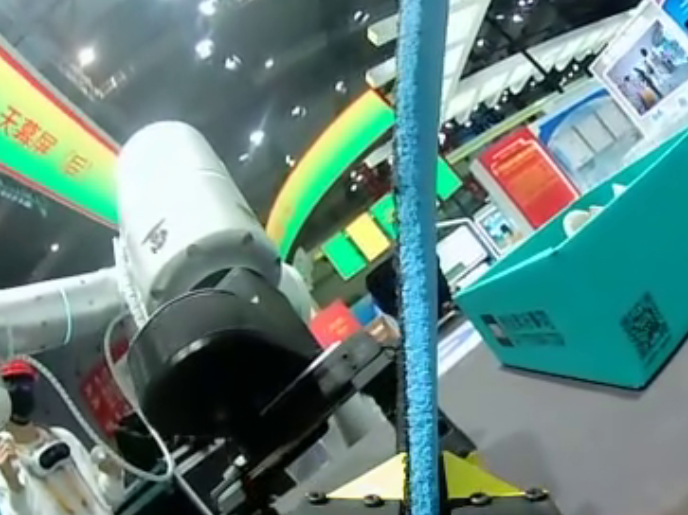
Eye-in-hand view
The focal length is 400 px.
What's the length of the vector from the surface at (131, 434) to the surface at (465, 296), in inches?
82.9 in
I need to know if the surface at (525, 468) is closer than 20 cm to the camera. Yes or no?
No
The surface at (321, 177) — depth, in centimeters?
793.8 cm
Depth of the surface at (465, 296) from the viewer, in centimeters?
54.8 cm
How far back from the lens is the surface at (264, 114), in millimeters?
7241 mm
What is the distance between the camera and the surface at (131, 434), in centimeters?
186.0 cm
